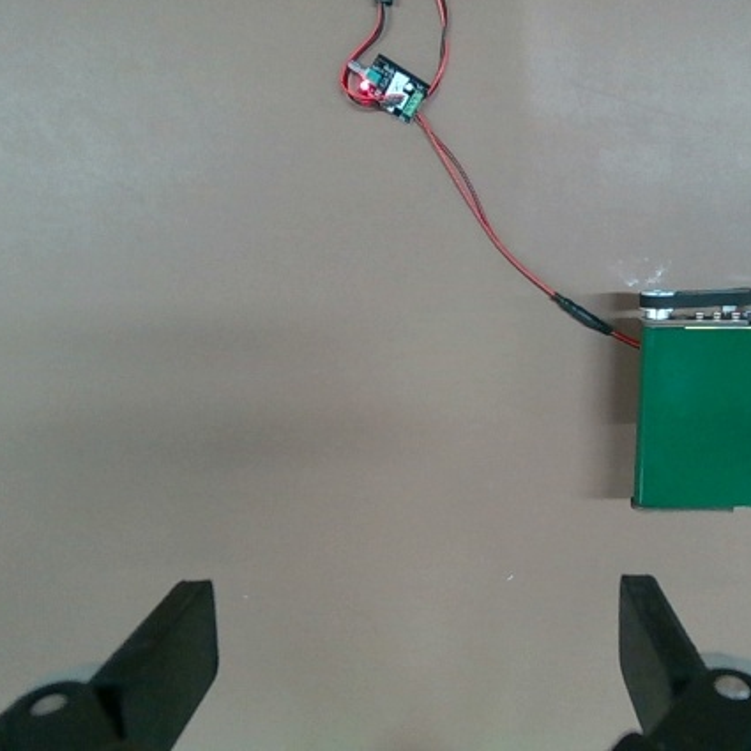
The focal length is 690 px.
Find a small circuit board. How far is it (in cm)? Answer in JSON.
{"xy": [402, 89], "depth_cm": 55.1}
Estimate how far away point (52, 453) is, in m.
0.62
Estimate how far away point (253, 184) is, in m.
0.57
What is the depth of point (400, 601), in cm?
64.6
